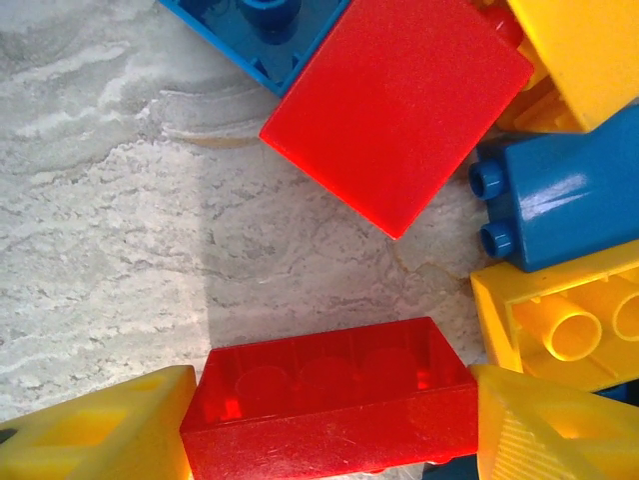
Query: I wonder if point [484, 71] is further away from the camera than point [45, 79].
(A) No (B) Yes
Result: A
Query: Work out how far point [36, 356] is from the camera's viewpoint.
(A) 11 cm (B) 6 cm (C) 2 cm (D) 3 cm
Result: A
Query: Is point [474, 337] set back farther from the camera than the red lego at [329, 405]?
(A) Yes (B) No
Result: A
